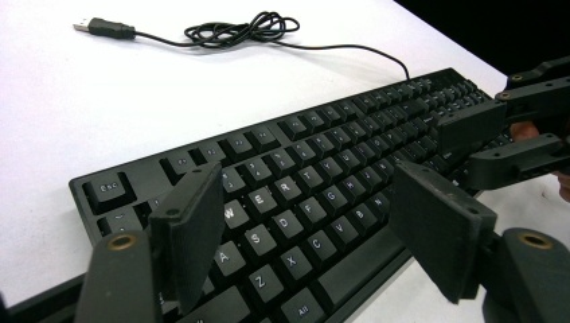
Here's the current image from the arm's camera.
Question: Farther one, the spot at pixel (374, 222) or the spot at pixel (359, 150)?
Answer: spot at pixel (359, 150)

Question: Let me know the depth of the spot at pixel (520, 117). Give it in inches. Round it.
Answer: 7

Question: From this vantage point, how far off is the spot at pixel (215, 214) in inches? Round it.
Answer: 4

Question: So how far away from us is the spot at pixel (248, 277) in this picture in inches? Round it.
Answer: 5

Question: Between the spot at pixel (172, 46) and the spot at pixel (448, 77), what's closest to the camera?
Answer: spot at pixel (172, 46)

